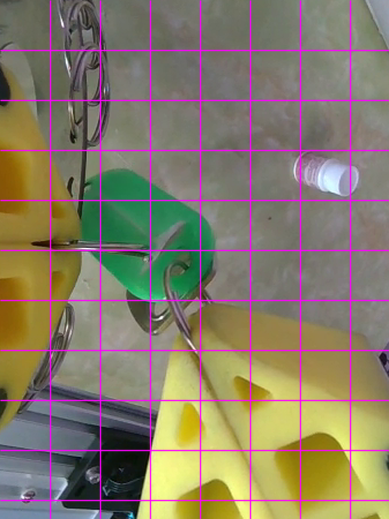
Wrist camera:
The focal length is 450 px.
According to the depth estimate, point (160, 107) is 11.7 inches from the camera.
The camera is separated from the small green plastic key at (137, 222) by 4.7 inches.
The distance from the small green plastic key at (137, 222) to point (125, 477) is 13.5 inches.
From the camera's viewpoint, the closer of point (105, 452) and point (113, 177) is point (113, 177).
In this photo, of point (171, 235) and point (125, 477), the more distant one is point (125, 477).
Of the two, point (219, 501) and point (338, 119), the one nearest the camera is point (219, 501).
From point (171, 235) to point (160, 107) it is 8.1 inches.
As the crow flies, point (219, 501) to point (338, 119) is 14.9 inches.
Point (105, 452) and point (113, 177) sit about 12.5 inches from each other.
